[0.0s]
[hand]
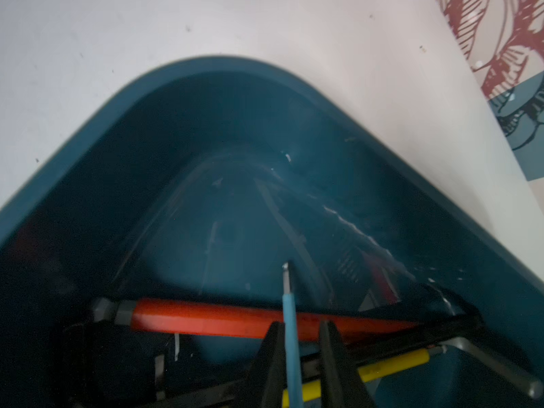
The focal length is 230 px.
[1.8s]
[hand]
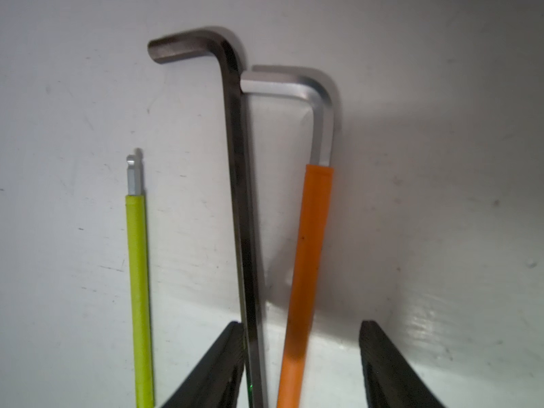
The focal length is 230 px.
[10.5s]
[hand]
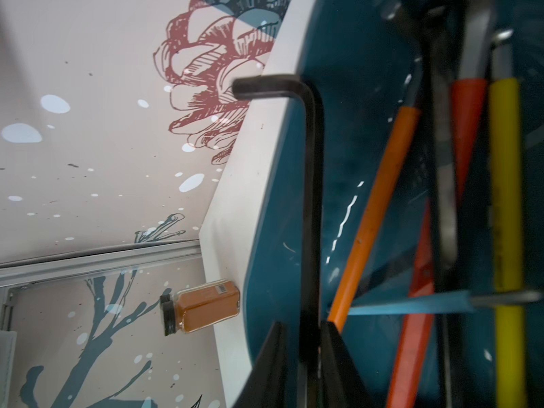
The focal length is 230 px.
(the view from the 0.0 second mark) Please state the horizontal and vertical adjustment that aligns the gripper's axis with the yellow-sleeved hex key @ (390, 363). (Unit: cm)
Right 5.2 centimetres and down 5.2 centimetres.

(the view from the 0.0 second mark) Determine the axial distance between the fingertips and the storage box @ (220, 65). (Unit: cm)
2.5 centimetres.

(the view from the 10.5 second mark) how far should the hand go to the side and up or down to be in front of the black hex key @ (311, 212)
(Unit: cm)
Right 0.4 centimetres and up 4.3 centimetres.

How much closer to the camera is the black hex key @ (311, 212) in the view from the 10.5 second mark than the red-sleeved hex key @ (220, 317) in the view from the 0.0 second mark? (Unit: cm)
2.3 centimetres.

